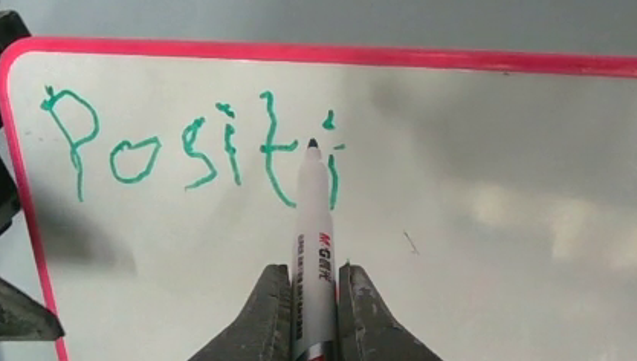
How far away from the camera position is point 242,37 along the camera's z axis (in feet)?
1.839

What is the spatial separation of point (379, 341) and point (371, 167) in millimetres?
144

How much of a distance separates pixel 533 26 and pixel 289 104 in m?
0.315

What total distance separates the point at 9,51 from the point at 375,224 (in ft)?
0.553

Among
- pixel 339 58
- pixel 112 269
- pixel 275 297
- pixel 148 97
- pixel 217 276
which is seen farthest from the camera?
pixel 112 269

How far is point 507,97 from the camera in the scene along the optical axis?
0.688 feet

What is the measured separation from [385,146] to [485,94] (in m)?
0.039

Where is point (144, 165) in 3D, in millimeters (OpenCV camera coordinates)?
(-72, -6, 271)

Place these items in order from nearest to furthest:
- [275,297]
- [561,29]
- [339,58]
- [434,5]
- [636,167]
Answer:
[275,297], [636,167], [339,58], [561,29], [434,5]

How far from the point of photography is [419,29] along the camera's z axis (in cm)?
51.5

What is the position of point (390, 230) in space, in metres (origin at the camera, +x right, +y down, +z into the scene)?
(0.026, 0.018, 0.242)

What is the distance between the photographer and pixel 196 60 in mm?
245

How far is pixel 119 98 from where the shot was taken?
0.863 feet

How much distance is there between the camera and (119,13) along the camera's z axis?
61.2 centimetres

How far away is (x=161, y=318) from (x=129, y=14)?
39.0 centimetres

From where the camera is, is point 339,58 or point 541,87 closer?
point 541,87

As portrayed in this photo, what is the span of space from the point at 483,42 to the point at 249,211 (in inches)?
11.85

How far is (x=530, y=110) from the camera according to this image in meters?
0.209

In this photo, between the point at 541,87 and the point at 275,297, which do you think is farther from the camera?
the point at 541,87

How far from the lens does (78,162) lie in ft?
0.930

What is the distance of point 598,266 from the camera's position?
22.0cm

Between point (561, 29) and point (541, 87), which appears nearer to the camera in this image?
point (541, 87)

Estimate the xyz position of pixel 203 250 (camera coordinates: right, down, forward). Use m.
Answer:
(-0.048, 0.029, 0.276)
